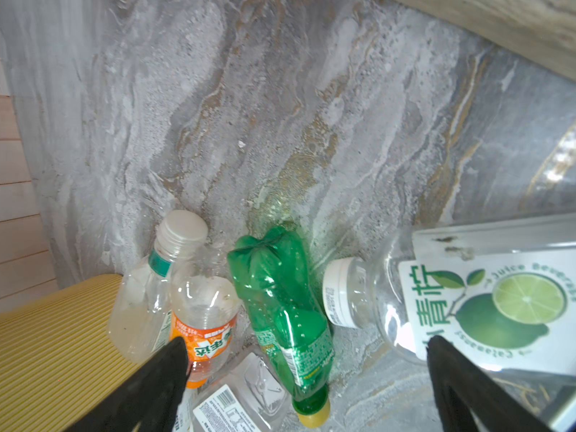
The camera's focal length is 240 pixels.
Query: Suppose a gust pushed the lime-juice bottle at (269, 270) leftward in the camera's view. Would that bring it nearer to the white-capped bottle at (139, 321) side to side?
Result: yes
Query: In a Ken Burns effect going from the lime-juice bottle at (269, 270) to the white-capped bottle at (139, 321), does the view drift left or right?
Result: left
Query: If the white-capped bottle at (139, 321) were perfectly sharp in this shot, would any blur on the lime-juice bottle at (269, 270) come from it being behind the focus or in front of the focus?
Result: in front of the focus
